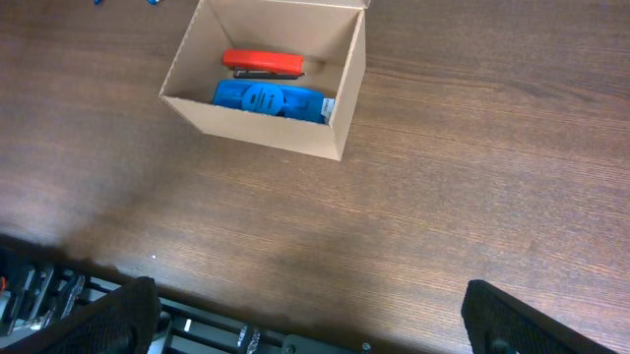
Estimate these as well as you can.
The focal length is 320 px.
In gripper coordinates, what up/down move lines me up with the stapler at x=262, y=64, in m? up 0.032 meters
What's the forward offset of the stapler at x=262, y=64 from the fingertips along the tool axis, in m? approx. 0.352 meters
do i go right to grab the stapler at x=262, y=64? no
